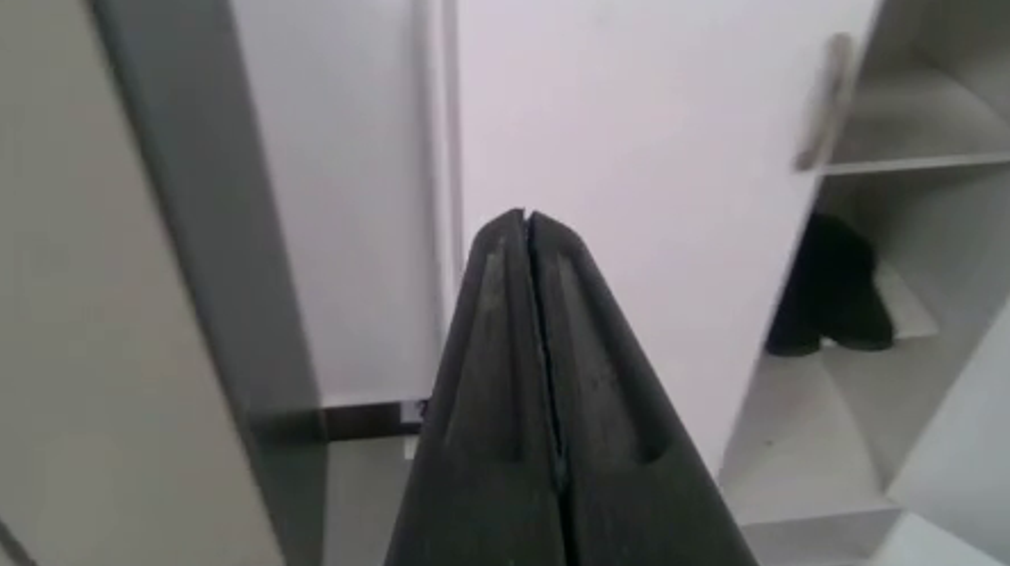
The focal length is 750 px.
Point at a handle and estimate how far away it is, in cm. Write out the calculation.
Position in the image: (840, 67)
Opposite edges: (813, 168), (849, 35)
Size in pixels = √((849 − 813)² + (168 − 35)²) = 138 px
True size ≈ 9.0 cm
Depth = focal length × true size / size in pixels = 750 × 9.0 / 138 = 48.9 cm
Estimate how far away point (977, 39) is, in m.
0.675
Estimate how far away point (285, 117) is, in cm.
75.2
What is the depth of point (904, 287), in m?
0.788
